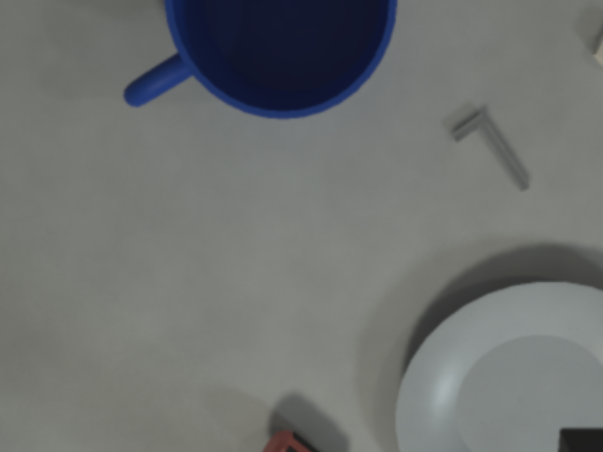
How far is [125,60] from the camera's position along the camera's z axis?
39.3 cm

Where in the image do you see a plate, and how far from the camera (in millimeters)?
(521, 395), 426 millimeters

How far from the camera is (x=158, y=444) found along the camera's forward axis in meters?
0.448

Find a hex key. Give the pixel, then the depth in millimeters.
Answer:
(496,147), 391 millimeters

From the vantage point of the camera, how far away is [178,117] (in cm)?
39.9

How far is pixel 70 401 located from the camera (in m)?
0.443

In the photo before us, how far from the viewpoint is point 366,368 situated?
43.0 cm

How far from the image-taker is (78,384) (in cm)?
44.0

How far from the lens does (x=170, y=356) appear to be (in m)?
0.433
